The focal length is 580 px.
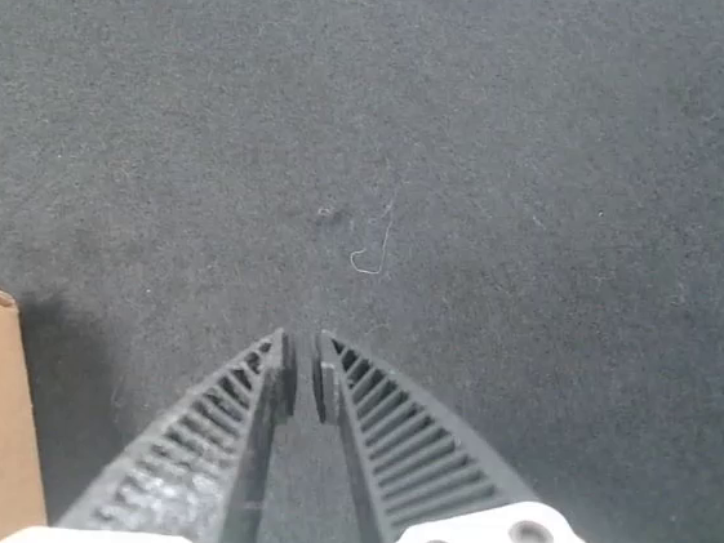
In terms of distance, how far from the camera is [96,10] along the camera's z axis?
23.4 cm

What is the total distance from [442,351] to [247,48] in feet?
0.44

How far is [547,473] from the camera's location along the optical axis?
0.17 metres

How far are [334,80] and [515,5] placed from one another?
0.07m

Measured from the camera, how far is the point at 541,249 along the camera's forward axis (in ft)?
0.60

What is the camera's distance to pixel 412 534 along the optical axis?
7.9 centimetres

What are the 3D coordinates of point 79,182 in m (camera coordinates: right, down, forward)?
(-0.102, -0.032, 0.210)

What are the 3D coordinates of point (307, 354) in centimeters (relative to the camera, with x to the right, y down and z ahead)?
(-1.7, 2.6, 18.2)

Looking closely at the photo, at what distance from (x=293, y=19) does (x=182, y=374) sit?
0.14m

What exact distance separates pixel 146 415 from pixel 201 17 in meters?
0.15

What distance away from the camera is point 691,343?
0.17 metres

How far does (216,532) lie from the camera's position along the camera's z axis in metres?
0.08

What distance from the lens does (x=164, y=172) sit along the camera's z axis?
208mm

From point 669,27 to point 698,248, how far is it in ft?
0.26

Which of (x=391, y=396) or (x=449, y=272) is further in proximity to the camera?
(x=449, y=272)

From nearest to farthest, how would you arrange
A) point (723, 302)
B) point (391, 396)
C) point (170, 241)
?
point (391, 396) → point (723, 302) → point (170, 241)

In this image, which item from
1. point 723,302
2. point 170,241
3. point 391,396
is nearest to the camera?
point 391,396

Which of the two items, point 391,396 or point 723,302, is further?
point 723,302

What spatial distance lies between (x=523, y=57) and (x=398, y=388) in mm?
145

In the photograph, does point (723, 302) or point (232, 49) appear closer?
point (723, 302)

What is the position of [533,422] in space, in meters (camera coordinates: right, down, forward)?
(0.049, 0.043, 0.169)

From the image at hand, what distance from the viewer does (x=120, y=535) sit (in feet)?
0.26

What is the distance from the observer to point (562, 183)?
190 mm
